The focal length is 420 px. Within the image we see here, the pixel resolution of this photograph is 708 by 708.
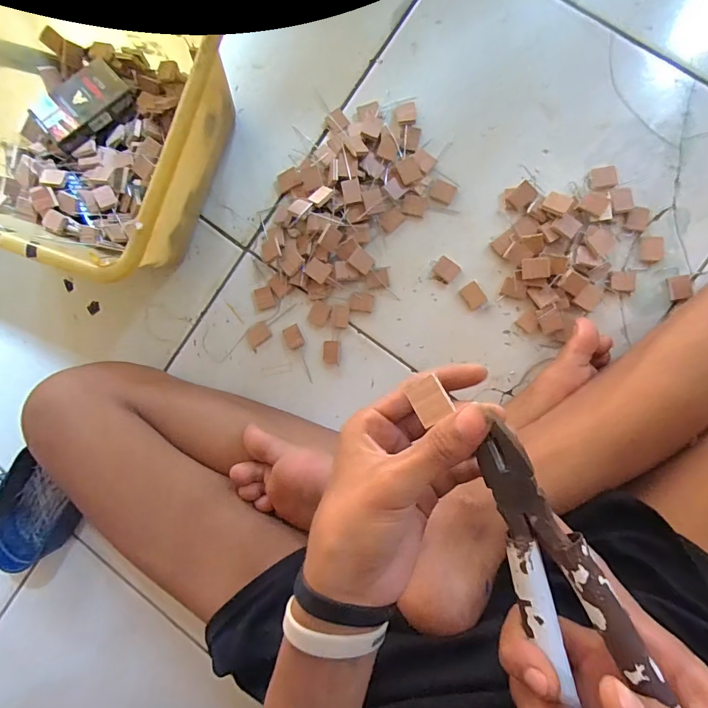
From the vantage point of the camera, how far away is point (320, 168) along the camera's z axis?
0.444 meters

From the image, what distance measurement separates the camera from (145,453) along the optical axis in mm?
358

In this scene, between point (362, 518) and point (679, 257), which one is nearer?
point (362, 518)

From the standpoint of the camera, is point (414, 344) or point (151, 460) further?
point (414, 344)

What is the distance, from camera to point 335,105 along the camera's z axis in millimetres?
456

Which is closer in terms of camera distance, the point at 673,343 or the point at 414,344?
the point at 673,343

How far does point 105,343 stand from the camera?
47.9 centimetres

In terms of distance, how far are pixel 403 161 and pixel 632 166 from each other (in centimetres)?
22.8

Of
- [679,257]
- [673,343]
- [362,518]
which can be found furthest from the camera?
[679,257]

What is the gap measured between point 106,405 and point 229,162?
0.288m

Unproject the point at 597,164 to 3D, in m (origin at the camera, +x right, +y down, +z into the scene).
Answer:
(0.246, -0.192, 0.420)

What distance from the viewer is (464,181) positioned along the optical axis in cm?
43.6

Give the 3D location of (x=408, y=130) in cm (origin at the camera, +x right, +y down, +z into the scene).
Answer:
(5.7, -23.6, 43.8)

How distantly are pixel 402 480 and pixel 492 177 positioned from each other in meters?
0.353

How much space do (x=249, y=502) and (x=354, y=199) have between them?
31.5cm

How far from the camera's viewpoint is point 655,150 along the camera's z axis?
1.360 feet

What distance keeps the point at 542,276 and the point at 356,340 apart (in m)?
0.197

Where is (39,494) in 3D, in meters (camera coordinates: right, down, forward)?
(-0.364, 0.163, 0.481)

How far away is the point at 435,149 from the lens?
0.438 m

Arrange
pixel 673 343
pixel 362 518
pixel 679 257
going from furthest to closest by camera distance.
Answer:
1. pixel 679 257
2. pixel 673 343
3. pixel 362 518

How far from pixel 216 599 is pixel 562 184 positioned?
19.91 inches

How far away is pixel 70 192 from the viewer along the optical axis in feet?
1.455

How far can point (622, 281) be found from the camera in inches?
16.32
